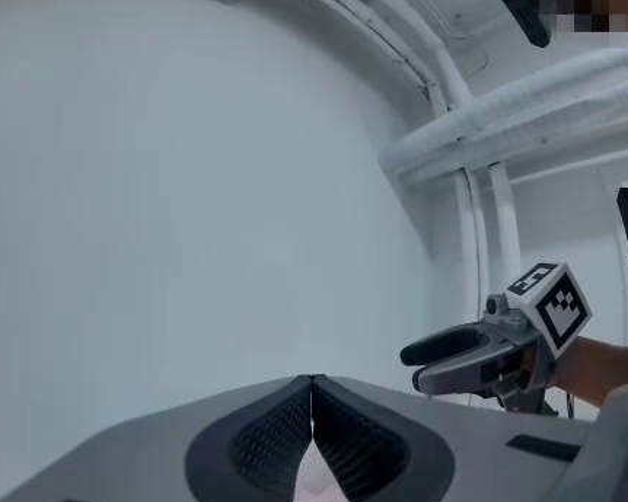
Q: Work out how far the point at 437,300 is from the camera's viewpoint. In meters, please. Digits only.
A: 1.230
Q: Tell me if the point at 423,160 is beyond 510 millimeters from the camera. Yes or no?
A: yes
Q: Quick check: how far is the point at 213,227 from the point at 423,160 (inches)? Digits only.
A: 42.7
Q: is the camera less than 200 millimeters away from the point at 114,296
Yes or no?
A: no
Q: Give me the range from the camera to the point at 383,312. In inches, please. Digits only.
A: 37.7
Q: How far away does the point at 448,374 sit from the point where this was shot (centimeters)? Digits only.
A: 15.8
